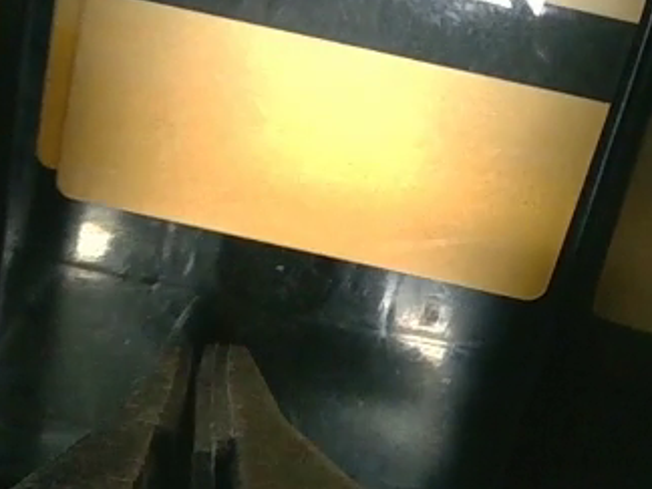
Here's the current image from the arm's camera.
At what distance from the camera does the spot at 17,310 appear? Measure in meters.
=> Roughly 0.157m.
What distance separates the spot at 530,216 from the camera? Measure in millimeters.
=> I'd estimate 152mm.
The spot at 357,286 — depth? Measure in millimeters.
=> Roughly 156mm from the viewpoint.
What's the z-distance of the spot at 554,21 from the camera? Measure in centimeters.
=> 14.2cm, roughly.
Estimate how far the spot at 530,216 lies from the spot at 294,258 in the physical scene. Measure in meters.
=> It comes to 0.041m.
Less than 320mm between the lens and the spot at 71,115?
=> yes
